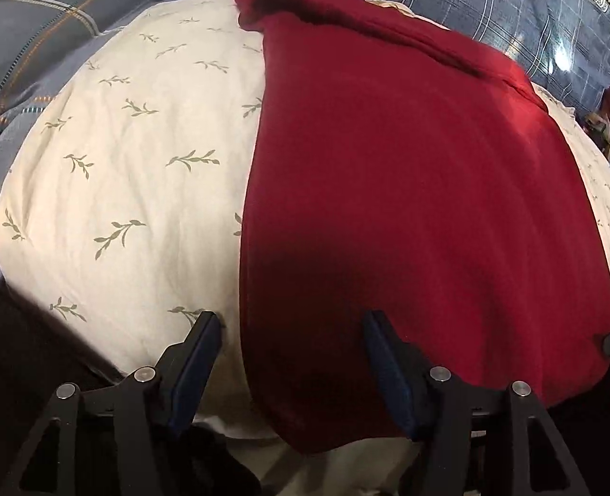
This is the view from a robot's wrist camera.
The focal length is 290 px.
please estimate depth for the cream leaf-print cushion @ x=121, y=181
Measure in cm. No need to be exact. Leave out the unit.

12

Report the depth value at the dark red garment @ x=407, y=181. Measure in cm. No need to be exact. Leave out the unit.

14

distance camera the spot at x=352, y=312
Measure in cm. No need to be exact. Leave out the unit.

11

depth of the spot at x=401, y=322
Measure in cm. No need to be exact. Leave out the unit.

11

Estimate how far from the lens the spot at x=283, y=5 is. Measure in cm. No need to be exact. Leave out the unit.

20

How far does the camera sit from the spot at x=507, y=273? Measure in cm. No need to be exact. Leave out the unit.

13

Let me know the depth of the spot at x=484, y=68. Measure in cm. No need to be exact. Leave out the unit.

26

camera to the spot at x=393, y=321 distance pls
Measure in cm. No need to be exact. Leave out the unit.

11

